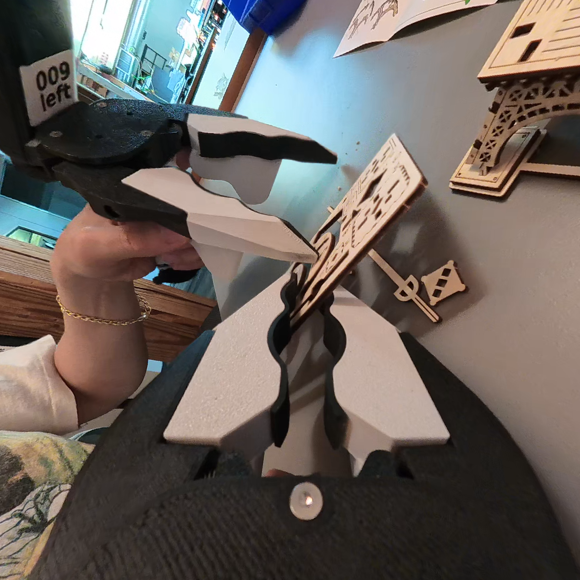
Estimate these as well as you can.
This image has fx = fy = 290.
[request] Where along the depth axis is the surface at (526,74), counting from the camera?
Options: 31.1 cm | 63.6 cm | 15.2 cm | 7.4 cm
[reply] 7.4 cm
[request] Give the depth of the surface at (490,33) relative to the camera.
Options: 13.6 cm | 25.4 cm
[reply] 13.6 cm
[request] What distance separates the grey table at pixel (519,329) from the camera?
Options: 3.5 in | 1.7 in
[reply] 3.5 in
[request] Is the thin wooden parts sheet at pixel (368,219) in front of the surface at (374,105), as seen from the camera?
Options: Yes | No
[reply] Yes
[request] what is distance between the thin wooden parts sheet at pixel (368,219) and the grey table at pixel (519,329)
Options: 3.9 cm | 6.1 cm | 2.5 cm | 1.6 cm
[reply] 6.1 cm
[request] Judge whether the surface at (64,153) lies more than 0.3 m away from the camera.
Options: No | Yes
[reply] No
